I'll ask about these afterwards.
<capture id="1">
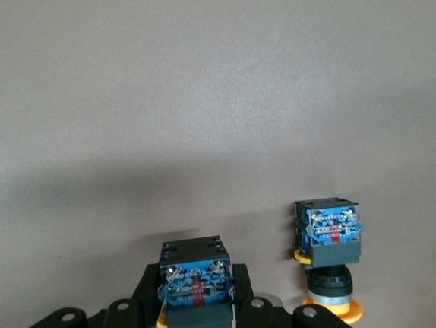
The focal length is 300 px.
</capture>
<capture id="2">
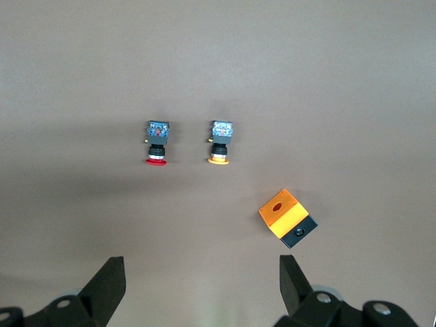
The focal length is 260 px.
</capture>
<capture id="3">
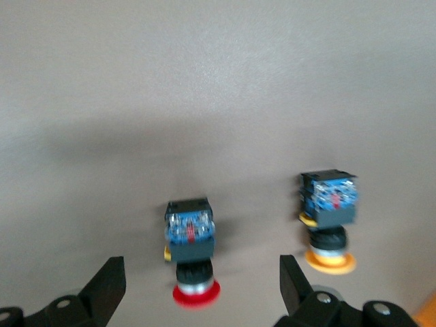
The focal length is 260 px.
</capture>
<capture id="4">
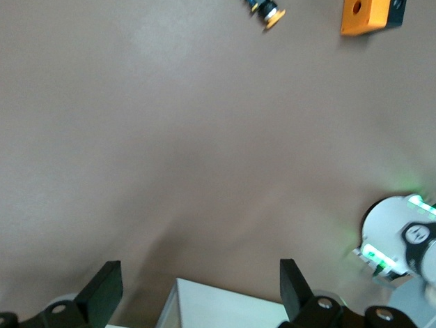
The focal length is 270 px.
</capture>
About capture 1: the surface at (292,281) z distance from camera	0.212 m.
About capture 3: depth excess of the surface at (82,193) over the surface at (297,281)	0.083 m.
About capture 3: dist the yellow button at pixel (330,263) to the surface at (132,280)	0.165 m.
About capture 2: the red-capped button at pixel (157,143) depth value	0.459 m.
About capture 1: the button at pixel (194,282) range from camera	0.135 m.
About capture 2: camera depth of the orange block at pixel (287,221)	0.476 m.
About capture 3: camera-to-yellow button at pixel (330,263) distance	0.209 m.
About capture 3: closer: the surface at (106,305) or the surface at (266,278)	The surface at (106,305).
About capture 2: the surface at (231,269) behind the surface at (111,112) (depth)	0.112 m.
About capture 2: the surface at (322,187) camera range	0.550 m.
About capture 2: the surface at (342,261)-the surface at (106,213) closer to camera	The surface at (106,213).
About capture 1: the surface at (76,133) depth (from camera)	0.192 m.
